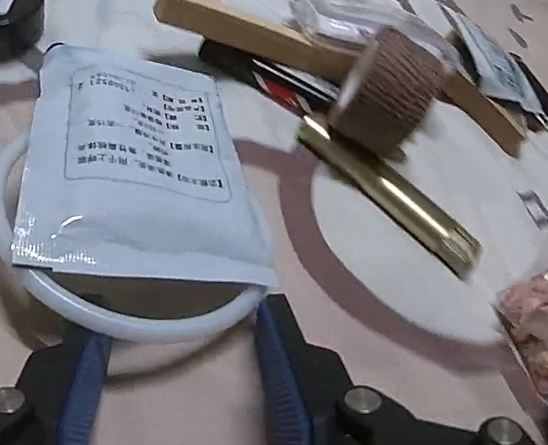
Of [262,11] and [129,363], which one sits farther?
[262,11]

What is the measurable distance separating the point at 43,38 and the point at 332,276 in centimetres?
14.5

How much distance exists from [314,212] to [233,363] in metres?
0.060

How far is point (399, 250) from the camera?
6.28 inches

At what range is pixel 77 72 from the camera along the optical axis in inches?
5.32

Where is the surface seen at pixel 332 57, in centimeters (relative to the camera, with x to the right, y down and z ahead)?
(2.6, -6.7, 19.3)

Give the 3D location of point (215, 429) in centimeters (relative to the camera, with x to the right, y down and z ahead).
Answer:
(-1.2, 4.8, 10.5)

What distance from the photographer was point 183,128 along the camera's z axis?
14.0cm

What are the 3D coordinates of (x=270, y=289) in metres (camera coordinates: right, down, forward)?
(-0.001, 0.018, 0.133)

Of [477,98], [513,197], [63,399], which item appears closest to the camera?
[63,399]

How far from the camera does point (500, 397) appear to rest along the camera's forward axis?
137 millimetres

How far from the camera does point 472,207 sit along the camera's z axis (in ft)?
0.627

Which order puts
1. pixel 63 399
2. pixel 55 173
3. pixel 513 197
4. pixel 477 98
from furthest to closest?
1. pixel 477 98
2. pixel 513 197
3. pixel 55 173
4. pixel 63 399

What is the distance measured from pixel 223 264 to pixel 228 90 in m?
0.088

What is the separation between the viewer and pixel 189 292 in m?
0.122

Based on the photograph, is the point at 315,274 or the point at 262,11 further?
the point at 262,11

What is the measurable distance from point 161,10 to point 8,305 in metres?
0.114

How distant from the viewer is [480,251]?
0.168 metres

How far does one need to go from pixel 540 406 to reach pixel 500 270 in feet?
0.181

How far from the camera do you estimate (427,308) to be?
0.148m

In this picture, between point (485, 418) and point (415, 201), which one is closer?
point (485, 418)

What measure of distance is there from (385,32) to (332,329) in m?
0.099

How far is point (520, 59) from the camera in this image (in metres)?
0.357
